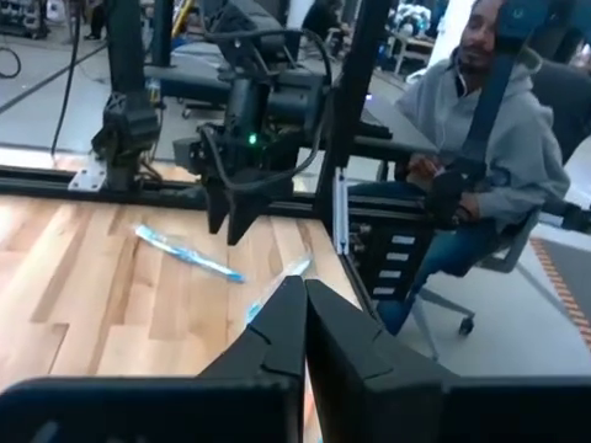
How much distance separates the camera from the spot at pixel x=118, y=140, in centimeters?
~60.4 cm.
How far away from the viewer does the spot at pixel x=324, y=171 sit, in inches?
~27.8 in.
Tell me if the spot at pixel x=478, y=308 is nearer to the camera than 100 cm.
No.
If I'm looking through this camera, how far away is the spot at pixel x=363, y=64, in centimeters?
~62.6 cm.
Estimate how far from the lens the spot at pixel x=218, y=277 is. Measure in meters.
~0.547 m.
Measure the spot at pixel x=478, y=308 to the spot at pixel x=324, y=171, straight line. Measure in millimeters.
~1606 mm.
